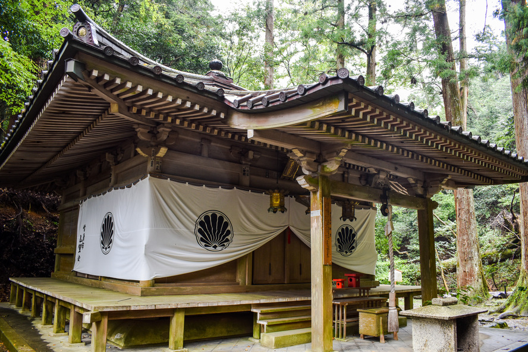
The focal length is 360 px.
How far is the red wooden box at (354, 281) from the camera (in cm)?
703.5
